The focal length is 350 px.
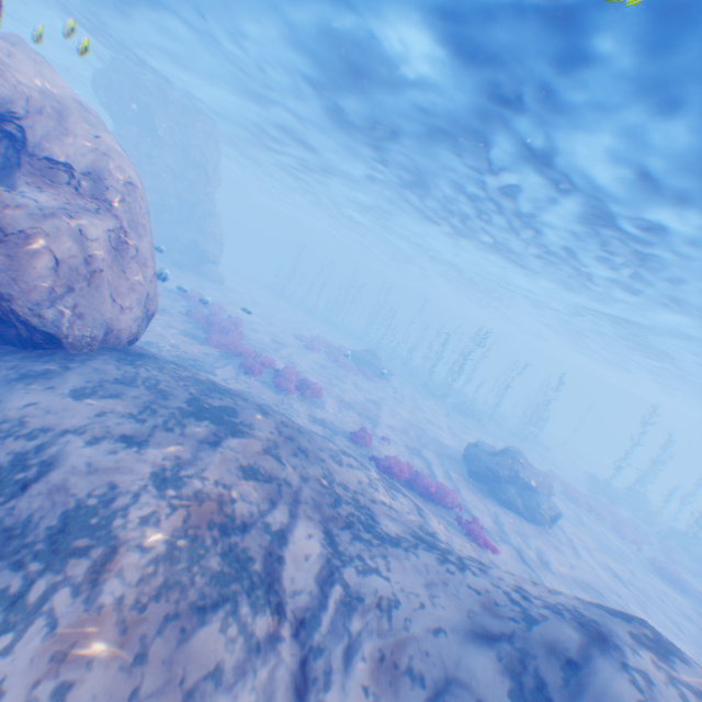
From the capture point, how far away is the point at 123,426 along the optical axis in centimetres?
558

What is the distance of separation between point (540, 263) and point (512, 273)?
18.9 feet

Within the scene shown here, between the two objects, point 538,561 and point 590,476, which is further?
point 590,476

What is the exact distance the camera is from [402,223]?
1249 inches

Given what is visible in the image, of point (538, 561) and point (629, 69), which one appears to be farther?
point (538, 561)

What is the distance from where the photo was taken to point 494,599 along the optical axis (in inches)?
191

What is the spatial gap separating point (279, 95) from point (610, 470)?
195 ft

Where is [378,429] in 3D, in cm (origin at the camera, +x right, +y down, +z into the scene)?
(138, 387, 1731)

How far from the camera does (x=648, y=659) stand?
4117mm

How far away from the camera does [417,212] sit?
26.3m

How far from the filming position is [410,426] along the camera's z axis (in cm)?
2061

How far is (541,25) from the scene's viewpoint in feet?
26.5

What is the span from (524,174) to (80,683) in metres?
17.7

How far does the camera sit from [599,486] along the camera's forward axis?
2994 cm

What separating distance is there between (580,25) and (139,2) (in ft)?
66.2

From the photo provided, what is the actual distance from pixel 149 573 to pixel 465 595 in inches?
161

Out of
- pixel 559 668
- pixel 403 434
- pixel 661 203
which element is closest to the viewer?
pixel 559 668

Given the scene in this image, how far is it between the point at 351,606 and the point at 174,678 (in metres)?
2.11

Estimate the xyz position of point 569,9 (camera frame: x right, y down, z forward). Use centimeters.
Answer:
(462, -722, 742)

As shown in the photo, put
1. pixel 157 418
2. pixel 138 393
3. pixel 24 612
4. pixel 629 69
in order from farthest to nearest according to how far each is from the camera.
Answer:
pixel 629 69 → pixel 138 393 → pixel 157 418 → pixel 24 612

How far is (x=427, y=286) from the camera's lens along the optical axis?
69438 millimetres

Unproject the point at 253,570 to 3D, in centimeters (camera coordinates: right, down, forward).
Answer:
(-123, 278, 443)

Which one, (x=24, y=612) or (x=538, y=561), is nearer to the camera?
(x=24, y=612)
